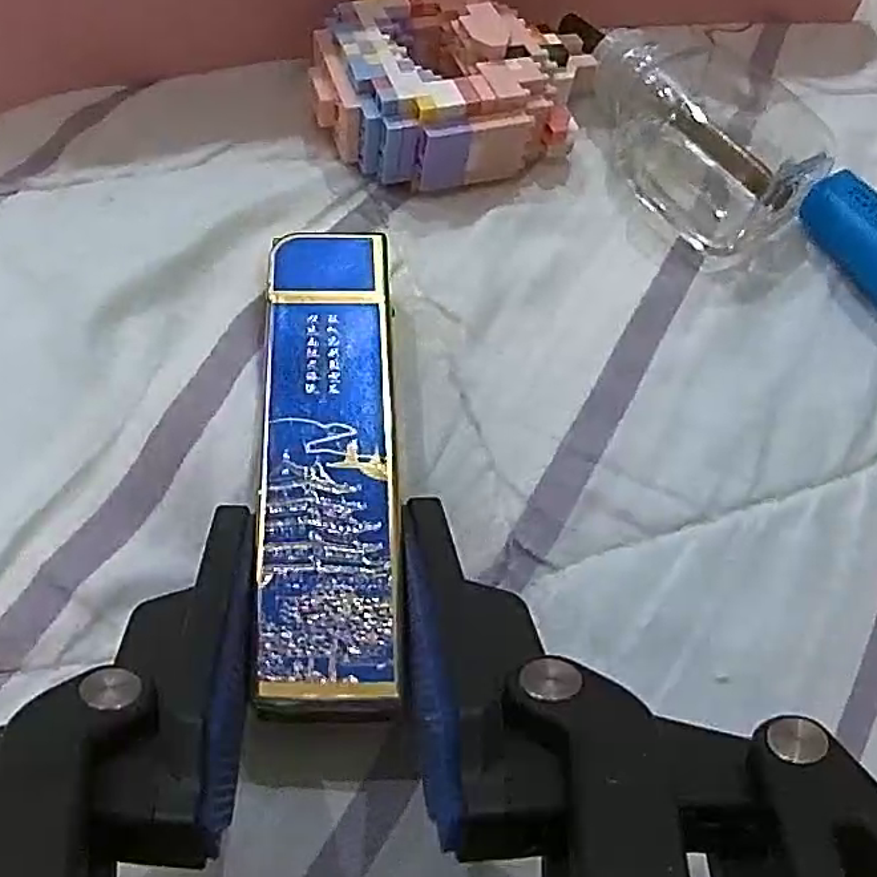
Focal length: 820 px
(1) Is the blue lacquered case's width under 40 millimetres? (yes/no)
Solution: Yes
